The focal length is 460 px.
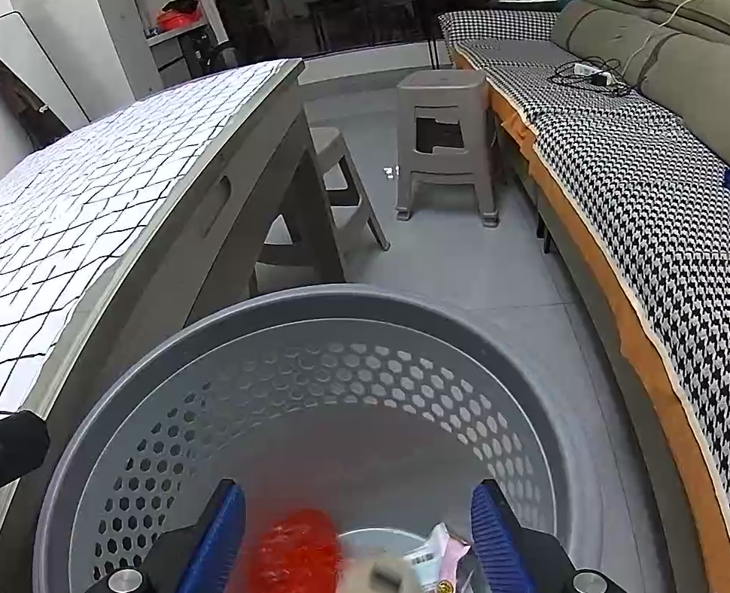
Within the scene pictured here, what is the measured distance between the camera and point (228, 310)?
10.66 inches

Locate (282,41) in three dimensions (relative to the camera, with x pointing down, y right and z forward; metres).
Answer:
(-2.135, -0.645, 3.355)

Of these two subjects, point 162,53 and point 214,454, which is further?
point 162,53

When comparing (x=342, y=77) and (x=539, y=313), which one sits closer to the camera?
(x=539, y=313)

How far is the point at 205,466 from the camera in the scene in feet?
0.95

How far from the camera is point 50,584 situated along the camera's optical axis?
147mm

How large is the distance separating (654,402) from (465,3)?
11.518 feet

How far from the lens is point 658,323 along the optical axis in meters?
0.59

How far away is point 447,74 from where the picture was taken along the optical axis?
1536 mm

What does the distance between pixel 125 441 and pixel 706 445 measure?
2.015ft

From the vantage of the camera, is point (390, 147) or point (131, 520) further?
point (390, 147)

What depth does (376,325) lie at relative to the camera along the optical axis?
26.6 centimetres

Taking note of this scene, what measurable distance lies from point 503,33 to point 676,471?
2515 mm

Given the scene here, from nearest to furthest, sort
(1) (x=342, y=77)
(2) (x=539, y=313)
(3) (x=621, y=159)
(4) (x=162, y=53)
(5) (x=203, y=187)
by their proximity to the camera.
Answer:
(5) (x=203, y=187)
(3) (x=621, y=159)
(2) (x=539, y=313)
(4) (x=162, y=53)
(1) (x=342, y=77)

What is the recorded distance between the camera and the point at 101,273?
286 mm

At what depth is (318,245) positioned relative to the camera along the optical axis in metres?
1.11

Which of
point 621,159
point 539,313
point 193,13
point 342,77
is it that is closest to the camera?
point 621,159

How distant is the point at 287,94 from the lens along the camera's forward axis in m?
0.75

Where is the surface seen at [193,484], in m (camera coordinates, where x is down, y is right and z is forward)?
(0.124, -0.118, 0.280)

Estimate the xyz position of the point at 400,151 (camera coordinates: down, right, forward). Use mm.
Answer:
(-521, 126, 1595)

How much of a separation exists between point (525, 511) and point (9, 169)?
2.52m

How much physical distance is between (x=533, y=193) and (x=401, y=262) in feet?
1.59

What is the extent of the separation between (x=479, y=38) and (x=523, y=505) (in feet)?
8.98
